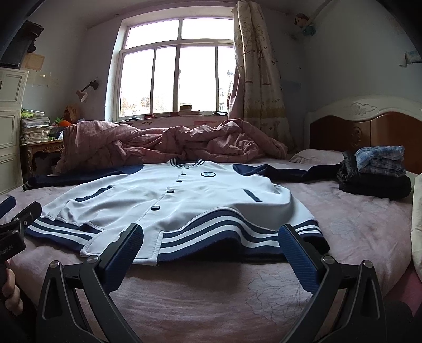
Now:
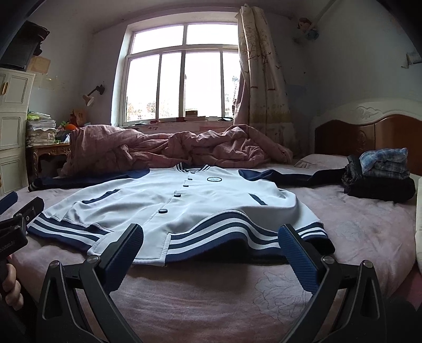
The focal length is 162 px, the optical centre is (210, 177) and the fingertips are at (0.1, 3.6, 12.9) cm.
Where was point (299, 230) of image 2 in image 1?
[294, 228]
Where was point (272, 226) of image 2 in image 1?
[266, 223]
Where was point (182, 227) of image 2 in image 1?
[174, 225]
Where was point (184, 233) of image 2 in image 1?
[176, 231]
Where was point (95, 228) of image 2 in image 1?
[88, 226]
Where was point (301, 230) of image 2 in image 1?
[295, 228]
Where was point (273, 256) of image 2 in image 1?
[266, 255]
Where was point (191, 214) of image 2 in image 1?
[183, 211]
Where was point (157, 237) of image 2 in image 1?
[149, 236]
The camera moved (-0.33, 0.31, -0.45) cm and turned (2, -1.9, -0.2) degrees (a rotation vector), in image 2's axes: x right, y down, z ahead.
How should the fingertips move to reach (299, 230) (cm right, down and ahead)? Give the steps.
Same point in image 1: (294, 228)
Lens distortion: too large to triangulate
Estimated depth ≈ 19.6 cm
Right of the camera ≈ 12.6 cm
Down from the camera ≈ 7.6 cm
Offset = (right, down, depth) - fingertips = (12.6, 7.6, 19.6) - (0.1, 3.6, 12.9) = (12.5, 4.0, 6.7) cm
Would closing now pinch that exact spot? no
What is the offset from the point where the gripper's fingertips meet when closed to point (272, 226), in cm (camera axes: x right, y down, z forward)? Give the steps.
Same point in image 1: (266, 223)
Lens distortion: small
Corrected for the turn = (266, 223) rotated by (-2, 1.9, 0.2) degrees = (273, 230)
Disparity in y = 230 - 226 = 4 px, too small to triangulate
Estimated depth ≈ 22.2 cm
Right of the camera ≈ 9.2 cm
Down from the camera ≈ 7.3 cm
Offset = (right, down, depth) - fingertips = (9.2, 7.3, 22.2) - (0.1, 3.6, 12.9) = (9.1, 3.7, 9.3) cm
Would closing now pinch that exact spot? no
